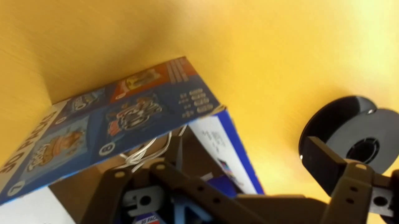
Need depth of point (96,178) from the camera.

About 42.3 centimeters from the camera.

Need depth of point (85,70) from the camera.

About 36.7 centimeters from the camera.

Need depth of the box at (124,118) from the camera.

About 22.3 centimeters from the camera.

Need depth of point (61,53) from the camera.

About 35.1 centimeters from the camera.

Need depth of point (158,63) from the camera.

About 38.4 centimeters from the camera.

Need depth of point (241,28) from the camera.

About 38.3 centimeters from the camera.

